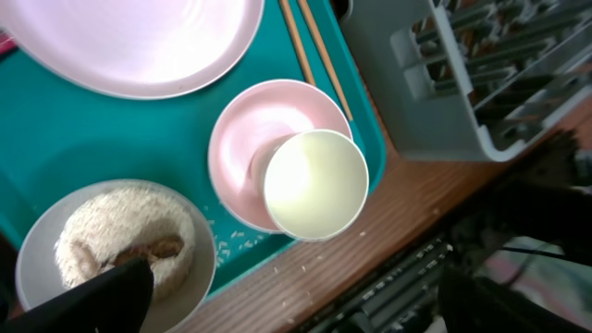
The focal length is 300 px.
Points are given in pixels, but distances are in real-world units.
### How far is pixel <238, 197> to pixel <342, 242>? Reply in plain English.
Estimated: 13.0 centimeters.

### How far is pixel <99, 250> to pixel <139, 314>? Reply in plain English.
Estimated: 16.4 centimeters.

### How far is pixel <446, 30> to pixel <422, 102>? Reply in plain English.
Estimated: 6.6 centimeters.

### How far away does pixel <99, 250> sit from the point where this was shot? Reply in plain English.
It's about 21.8 centimeters away.

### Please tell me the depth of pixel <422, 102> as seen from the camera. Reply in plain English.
Depth: 26.6 centimeters.

